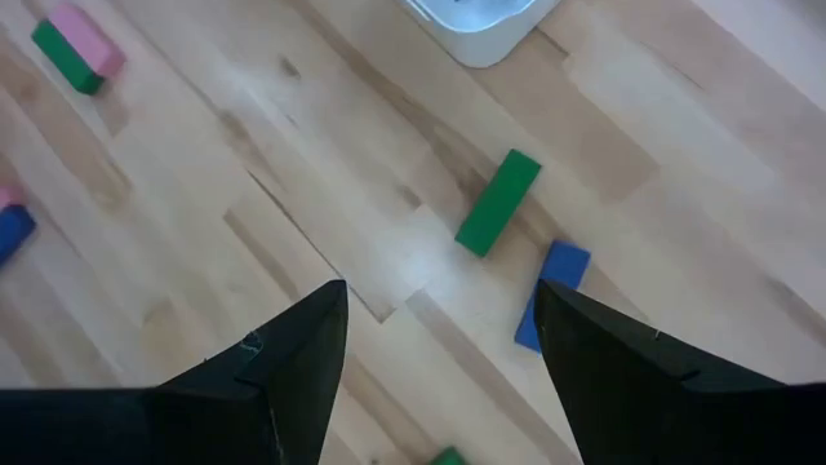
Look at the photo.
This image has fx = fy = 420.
From the tips of the fingers, how far forward along the approach axis is the green block near (485, 221)? Roughly is fine.
~7 in.

Q: how far are the fingertips from the blue block near (565, 262)? Roughly is fine.
~8 in.

Does the green block near (485, 221) appear on the left or right relative to the tool tip?
Right.

